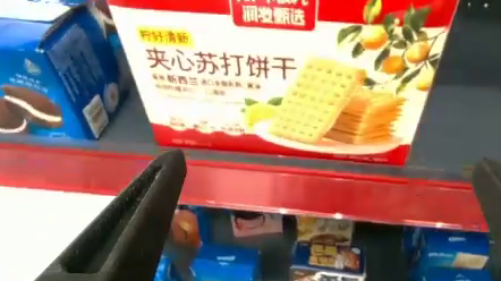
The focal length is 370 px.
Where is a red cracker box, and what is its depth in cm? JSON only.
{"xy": [285, 65], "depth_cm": 24.2}
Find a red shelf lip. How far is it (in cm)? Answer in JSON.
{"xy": [243, 186], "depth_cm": 30.9}
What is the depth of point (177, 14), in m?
0.223
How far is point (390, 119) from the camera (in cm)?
26.7
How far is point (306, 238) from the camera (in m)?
0.695
